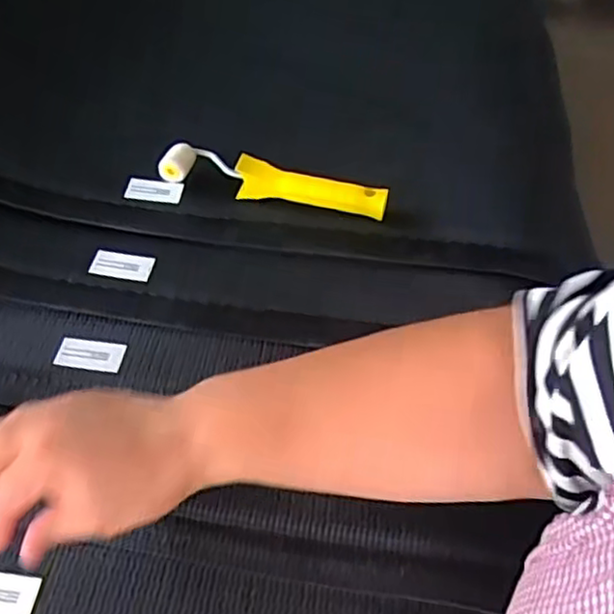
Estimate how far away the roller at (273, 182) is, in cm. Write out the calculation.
Endpoints: (162, 157), (386, 211)
Actual size ≈ 20.5 cm
Apparent size = √((386 - 162)² + (211 - 157)²) = 230 px
Focal length ≈ 670 px
Depth = focal length · actual size / apparent size = 670 · 20.5 / 230 = 59.7 cm
